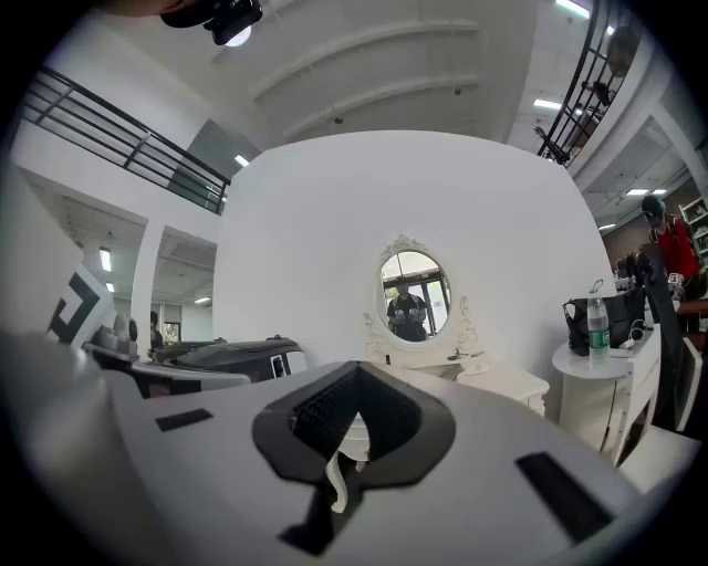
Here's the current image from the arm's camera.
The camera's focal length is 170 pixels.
closest to lens, the surface at (219,284) or the surface at (417,352):
surface at (417,352)
camera depth of the surface at (458,182) (cm):
99
the surface at (264,331) depth (cm):
128
the surface at (292,250) camera depth (cm):
132
the surface at (295,312) depth (cm):
120
the surface at (302,271) observed depth (cm):
124
measured distance the surface at (219,284) to the surface at (417,352) (cm):
214
